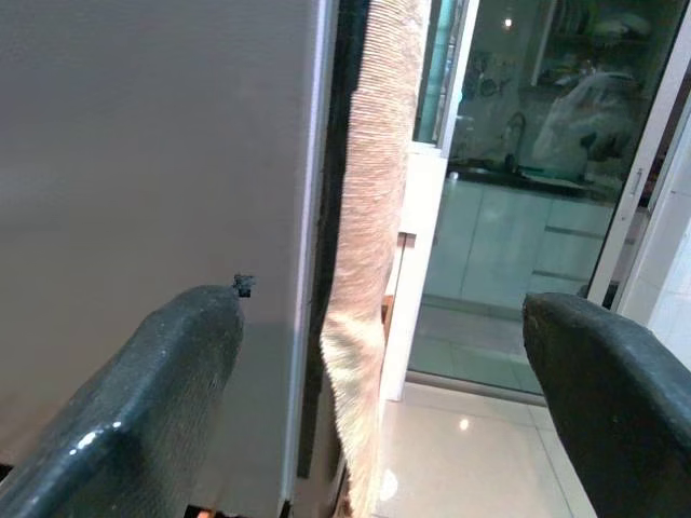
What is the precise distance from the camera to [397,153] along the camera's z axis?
23.4 centimetres

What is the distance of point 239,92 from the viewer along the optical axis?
0.680 feet

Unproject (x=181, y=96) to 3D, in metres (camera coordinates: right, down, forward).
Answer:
(-0.081, -0.080, 0.210)

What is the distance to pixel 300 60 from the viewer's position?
0.202m

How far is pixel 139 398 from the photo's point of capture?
0.191 ft

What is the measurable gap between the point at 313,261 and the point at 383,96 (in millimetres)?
93

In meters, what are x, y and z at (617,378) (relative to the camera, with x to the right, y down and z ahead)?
(0.041, 0.018, 0.067)

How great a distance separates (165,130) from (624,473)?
223mm

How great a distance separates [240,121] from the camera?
0.696 feet

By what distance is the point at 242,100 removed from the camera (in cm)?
20.9

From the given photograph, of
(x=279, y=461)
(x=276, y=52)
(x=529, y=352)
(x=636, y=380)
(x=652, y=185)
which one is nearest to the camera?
(x=636, y=380)

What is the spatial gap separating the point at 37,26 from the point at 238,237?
13.6cm

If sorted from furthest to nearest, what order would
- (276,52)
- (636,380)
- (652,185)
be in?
(652,185)
(276,52)
(636,380)

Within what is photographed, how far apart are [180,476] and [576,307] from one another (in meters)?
0.075

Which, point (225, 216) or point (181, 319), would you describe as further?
point (225, 216)

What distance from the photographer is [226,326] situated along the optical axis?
8.6 centimetres

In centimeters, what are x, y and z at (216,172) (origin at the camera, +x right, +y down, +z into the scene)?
(-6.8, -4.6, 22.3)

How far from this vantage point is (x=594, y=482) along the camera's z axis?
0.073 metres

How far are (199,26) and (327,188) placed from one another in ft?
0.312

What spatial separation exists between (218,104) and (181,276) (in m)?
0.097

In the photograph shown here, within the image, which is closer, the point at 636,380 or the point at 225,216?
the point at 636,380

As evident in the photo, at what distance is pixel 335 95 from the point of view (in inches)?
8.21

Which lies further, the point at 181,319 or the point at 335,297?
the point at 335,297
